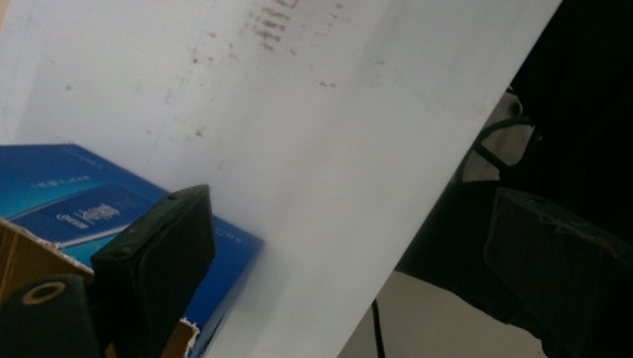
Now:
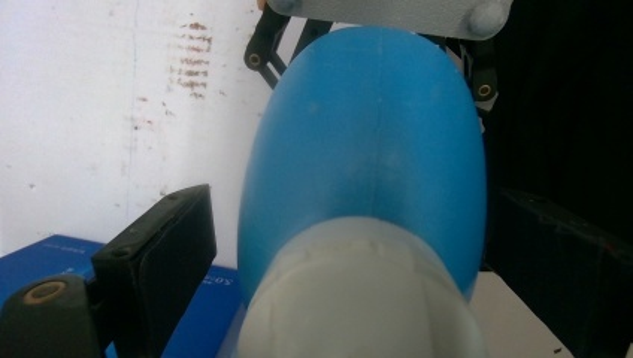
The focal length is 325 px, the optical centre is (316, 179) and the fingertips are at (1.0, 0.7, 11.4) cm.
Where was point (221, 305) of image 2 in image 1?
[232, 257]
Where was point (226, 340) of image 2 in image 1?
[230, 292]
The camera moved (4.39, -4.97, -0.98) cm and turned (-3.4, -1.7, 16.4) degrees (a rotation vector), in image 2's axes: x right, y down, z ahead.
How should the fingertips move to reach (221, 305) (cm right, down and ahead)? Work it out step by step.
In image 1: (232, 257)
Lens distortion: small
With the camera's turn undone = (232, 257) rotated by (3.4, 1.7, -16.4) degrees = (265, 255)
Parallax in y = 255 - 305 = -50 px
Pixels from centre = 255 - 179 = 76 px
Depth = (focal length × move down - pixels from centre × move ahead) / parallax = (325 × (-4.97) - 76 × (-0.98)) / (-50) = (-1615.25 - (-74.48)) / (-50) = -1540.77 / (-50) = 30.8 cm
Right of the camera = (x - centre x) × depth / focal length = (221 - 316) × 30.8 / 325 = -9.0 cm
Down from the camera = (y - centre y) × depth / focal length = (305 - 179) × 30.8 / 325 = 11.9 cm
Offset = (right, down, depth) - fingertips = (-9.0, 11.9, 30.8) - (1.0, 0.7, 11.4) = (-10.0, 11.2, 19.4) cm
Between the fingers? no
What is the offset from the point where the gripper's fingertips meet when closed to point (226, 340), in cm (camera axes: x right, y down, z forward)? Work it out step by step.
In image 1: (230, 292)
Lens distortion: small
With the camera's turn undone = (230, 292) rotated by (3.4, 1.7, -16.4) degrees = (273, 288)
Parallax in y = 288 - 340 = -52 px
Pixels from centre = 288 - 179 = 109 px
Depth = (focal length × move down - pixels from centre × move ahead) / parallax = (325 × (-4.97) - 109 × (-0.98)) / (-52) = (-1615.25 - (-106.82)) / (-52) = -1508.43 / (-52) = 29.0 cm
Right of the camera ≈ -8.2 cm
Down from the camera ≈ 14.5 cm
Offset = (right, down, depth) - fingertips = (-8.2, 14.5, 29.0) - (1.0, 0.7, 11.4) = (-9.2, 13.8, 17.6) cm
Between the fingers? no
